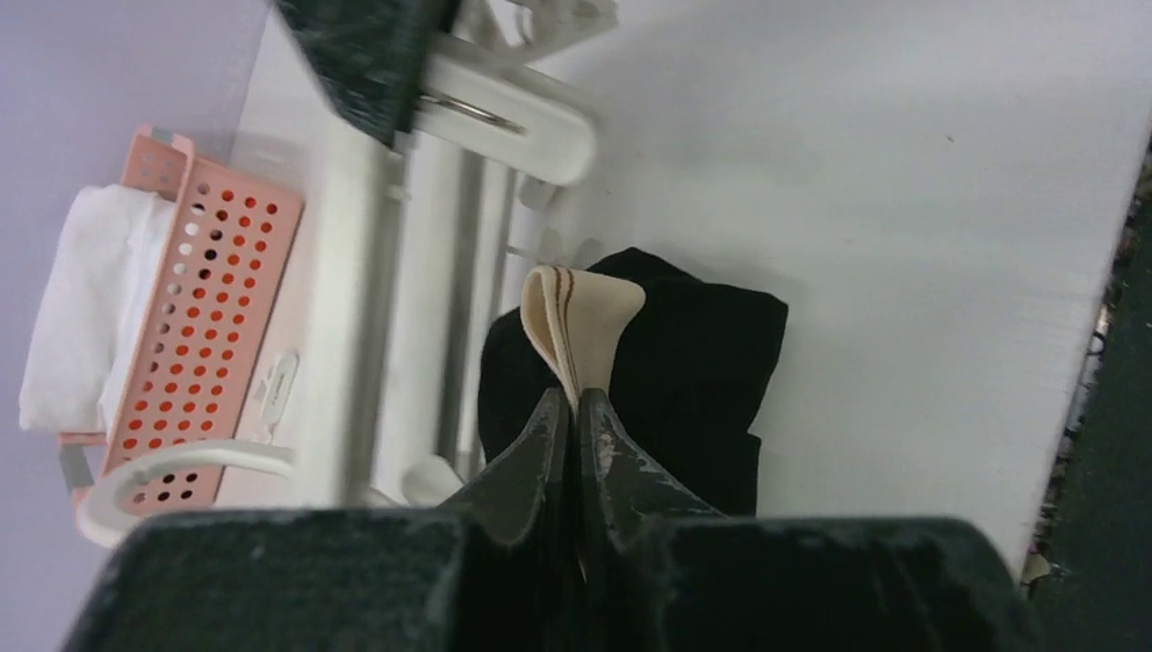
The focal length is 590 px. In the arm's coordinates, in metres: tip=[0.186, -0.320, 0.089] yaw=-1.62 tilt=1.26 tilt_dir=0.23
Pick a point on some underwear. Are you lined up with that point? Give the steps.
Underwear: at (693, 367)
Spot straight below the gripper: (670, 415)
Gap right in the picture ≈ 0.006 m
Gap up in the picture ≈ 0.015 m
Picture right, in the arm's axes = (cos(yaw), sin(yaw)) = (cos(-1.62), sin(-1.62)) = (-0.049, -0.999)
Picture up, in the arm's axes = (-sin(yaw), cos(yaw)) = (0.999, -0.049)
Move = gap right × picture right + gap up × picture up = 0.006 × (-0.049, -0.999) + 0.015 × (0.999, -0.049) = (0.015, -0.007) m
New position = tip + move = (0.186, -0.320) + (0.015, -0.007) = (0.201, -0.327) m
Length of the move = √(0.015² + (-0.007)²) = 0.017 m
Lined up (within 0.02 m)? 0.017 < 0.02, so yes
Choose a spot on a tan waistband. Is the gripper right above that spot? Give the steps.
Tan waistband: at (578, 319)
Spot straight below the gripper: (670, 415)
Gap right in the picture ≈ 0.005 m (as if seen from straight overhead; perspective puts the point's pixel left of the landing spot)
Gap up in the picture ≈ 0.019 m
Picture right, in the arm's axes = (cos(yaw), sin(yaw)) = (cos(-1.62), sin(-1.62)) = (-0.049, -0.999)
Picture up, in the arm's axes = (-sin(yaw), cos(yaw)) = (0.999, -0.049)
Move = gap right × picture right + gap up × picture up = 0.005 × (-0.049, -0.999) + 0.019 × (0.999, -0.049) = (0.019, -0.006) m
New position = tip + move = (0.186, -0.320) + (0.019, -0.006) = (0.205, -0.326) m
Length of the move = √(0.019² + (-0.006)²) = 0.01992 m
Lined up (within 0.02 m)? 0.01992 < 0.02, so yes
